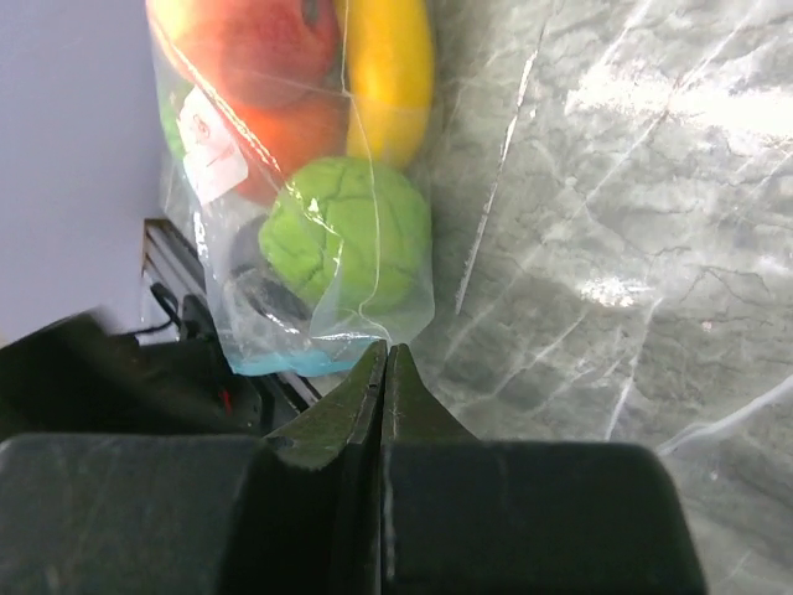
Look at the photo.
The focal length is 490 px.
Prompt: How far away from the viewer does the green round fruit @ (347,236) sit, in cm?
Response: I'd say 18.7 centimeters.

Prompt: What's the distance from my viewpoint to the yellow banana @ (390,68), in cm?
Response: That's 19.3 centimeters.

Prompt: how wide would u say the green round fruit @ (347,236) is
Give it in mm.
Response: Probably around 64 millimeters.

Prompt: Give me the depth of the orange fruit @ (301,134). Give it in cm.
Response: Its depth is about 19.2 centimeters.

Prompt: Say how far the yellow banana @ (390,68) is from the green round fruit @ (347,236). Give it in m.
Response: roughly 0.070 meters

